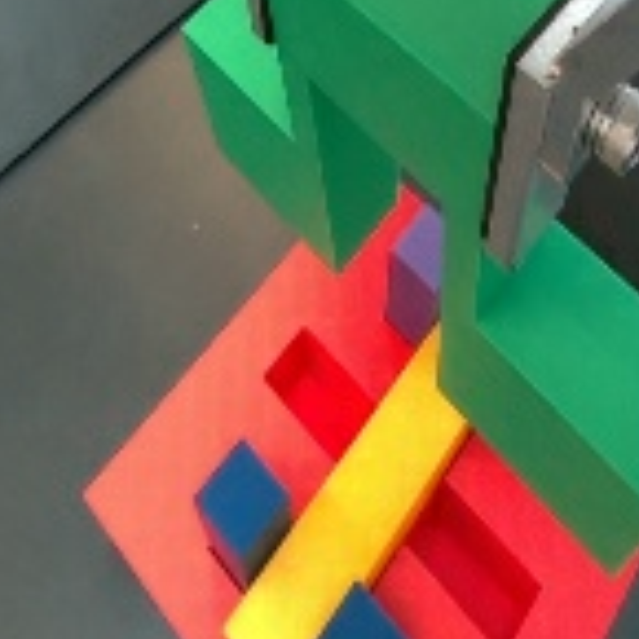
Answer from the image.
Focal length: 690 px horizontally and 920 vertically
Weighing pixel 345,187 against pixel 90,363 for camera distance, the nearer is pixel 345,187.
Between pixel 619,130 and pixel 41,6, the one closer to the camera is pixel 619,130.
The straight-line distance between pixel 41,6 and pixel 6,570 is 30.0cm.
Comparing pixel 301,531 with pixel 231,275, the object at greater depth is pixel 231,275.
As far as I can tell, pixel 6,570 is 40.8cm from the camera.
